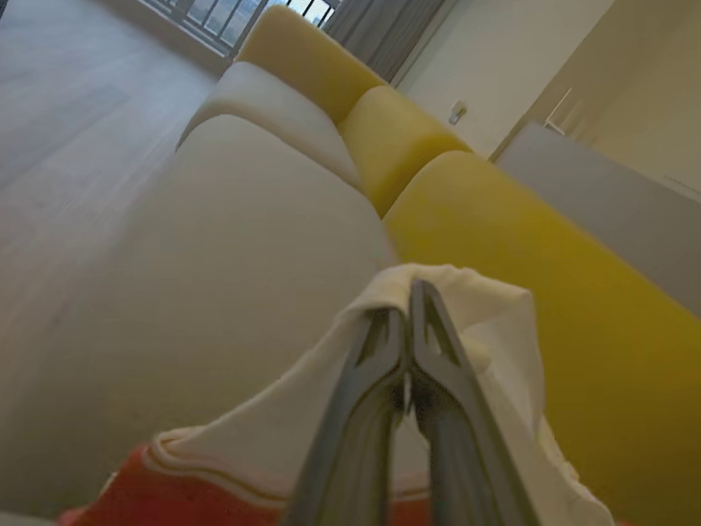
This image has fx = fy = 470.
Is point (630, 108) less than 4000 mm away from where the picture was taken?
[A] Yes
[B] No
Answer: A
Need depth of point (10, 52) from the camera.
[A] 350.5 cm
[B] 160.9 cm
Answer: B
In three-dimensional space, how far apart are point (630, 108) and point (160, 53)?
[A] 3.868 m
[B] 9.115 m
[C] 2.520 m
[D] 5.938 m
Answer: C
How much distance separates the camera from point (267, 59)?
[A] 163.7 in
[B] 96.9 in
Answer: B
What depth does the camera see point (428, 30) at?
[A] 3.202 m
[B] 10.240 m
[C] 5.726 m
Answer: A
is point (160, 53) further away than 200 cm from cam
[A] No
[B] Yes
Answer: B
